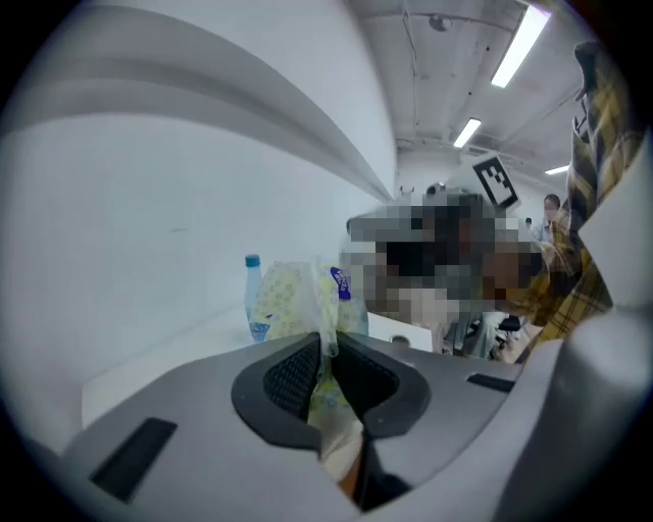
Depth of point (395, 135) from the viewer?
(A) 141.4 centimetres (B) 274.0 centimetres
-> B
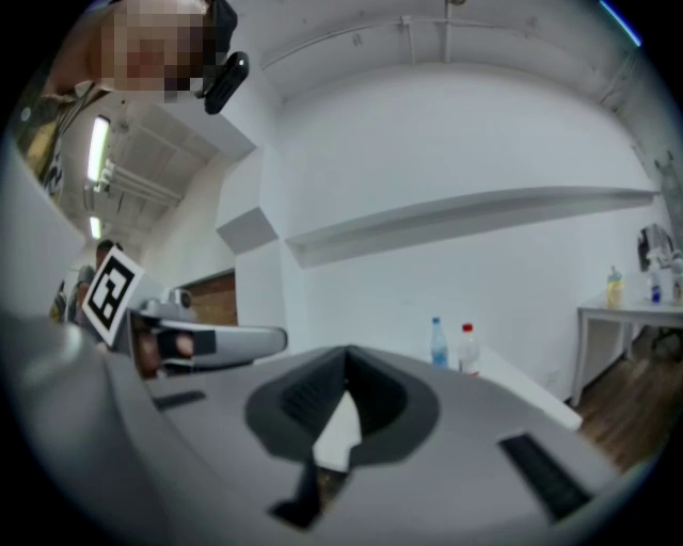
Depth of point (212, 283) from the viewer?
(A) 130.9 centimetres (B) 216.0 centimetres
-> A
